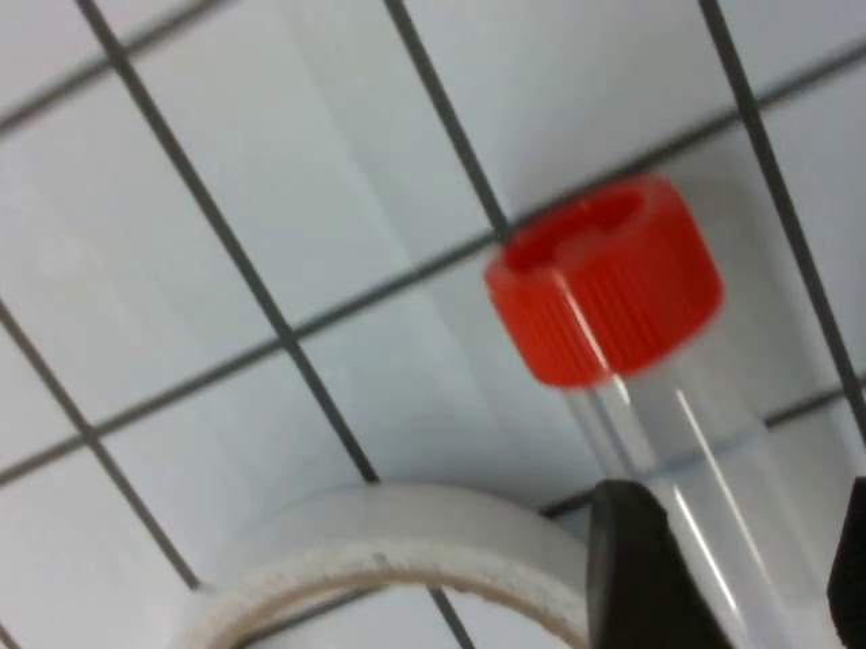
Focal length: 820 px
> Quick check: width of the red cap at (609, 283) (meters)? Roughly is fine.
~0.03 m
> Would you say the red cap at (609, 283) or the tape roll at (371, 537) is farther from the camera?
the tape roll
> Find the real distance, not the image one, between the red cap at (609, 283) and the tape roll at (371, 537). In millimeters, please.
~55 mm
